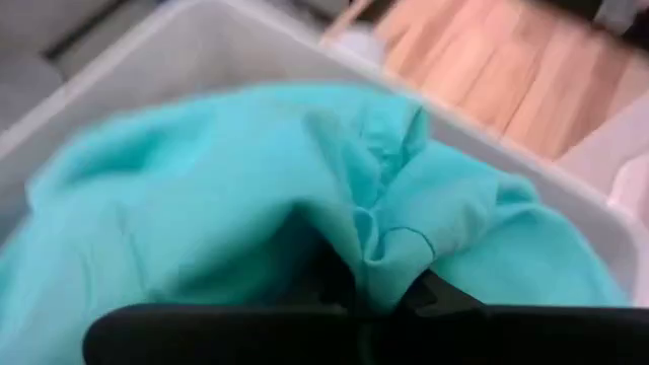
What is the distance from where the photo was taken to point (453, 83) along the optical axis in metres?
0.467

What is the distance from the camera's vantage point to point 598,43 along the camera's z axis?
1.714 feet

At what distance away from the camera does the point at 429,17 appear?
19.90 inches

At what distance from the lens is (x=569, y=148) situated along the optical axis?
44.7 cm

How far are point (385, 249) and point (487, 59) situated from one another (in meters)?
0.506

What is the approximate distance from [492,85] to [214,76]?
0.401 m

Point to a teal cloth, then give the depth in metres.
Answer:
(377, 266), 0.075 metres

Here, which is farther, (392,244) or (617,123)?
(617,123)

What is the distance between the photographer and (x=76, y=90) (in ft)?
0.563

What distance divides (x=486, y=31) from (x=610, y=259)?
1.440 ft

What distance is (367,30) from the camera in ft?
1.566

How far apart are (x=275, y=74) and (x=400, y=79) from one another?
28.0 cm

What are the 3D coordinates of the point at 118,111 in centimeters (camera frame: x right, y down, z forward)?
(-12.4, -4.4, 19.3)

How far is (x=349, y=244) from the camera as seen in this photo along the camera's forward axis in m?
0.081

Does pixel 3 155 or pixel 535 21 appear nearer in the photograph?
pixel 3 155

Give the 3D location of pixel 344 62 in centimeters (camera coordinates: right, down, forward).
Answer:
(1.0, -7.1, 19.1)

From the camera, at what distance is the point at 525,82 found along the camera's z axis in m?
0.479

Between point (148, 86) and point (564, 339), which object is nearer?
point (564, 339)
